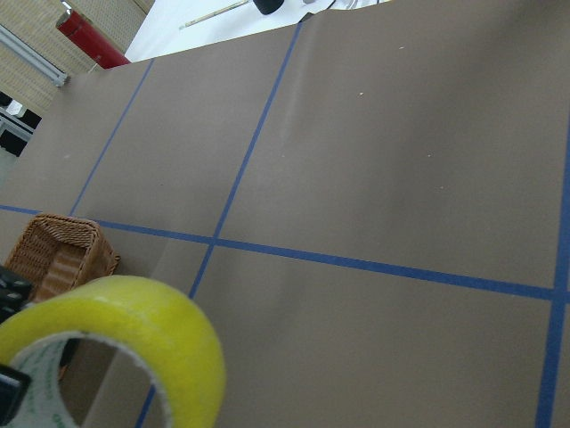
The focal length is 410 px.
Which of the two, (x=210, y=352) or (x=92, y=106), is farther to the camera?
(x=92, y=106)

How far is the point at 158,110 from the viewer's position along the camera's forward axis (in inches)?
32.12

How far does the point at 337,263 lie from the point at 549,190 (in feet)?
0.703

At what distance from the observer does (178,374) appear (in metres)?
0.173

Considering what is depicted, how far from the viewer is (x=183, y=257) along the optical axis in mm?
589

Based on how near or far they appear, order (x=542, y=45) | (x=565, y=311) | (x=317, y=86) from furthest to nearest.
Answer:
(x=317, y=86), (x=542, y=45), (x=565, y=311)

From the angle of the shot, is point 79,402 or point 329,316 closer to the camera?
point 329,316

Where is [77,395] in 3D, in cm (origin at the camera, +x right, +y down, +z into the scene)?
(-29.0, 25.5, 57.2)

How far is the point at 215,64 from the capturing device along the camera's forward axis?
77.9cm

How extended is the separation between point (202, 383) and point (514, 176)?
355mm

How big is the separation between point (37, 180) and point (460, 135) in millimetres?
933

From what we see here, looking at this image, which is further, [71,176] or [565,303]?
[71,176]

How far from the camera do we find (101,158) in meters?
0.852

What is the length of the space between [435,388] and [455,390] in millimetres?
17

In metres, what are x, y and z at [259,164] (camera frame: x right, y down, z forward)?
(-0.037, -0.069, 0.594)

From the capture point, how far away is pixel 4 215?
38.50 inches

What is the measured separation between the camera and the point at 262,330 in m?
0.468

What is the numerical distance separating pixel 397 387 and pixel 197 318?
25.0 cm

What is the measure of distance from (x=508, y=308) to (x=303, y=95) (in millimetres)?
400

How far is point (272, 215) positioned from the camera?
0.537m

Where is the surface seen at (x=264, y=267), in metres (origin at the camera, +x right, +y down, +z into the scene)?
(-0.026, 0.067, 0.506)

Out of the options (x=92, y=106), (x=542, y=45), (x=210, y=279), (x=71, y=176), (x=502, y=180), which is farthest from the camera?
(x=92, y=106)

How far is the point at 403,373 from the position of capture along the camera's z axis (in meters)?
0.371
